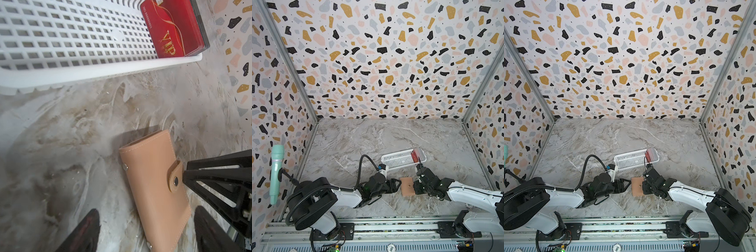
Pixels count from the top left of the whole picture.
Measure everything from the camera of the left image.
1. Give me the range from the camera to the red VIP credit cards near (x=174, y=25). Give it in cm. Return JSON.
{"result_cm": 19}
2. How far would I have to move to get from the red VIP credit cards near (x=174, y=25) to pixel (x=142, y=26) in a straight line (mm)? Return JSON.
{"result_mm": 43}
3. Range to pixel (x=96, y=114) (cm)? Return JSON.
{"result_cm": 14}
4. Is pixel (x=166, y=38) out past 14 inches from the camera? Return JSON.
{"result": false}
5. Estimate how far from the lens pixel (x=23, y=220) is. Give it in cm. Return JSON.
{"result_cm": 10}
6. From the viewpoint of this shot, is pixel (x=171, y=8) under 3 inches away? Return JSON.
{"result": false}
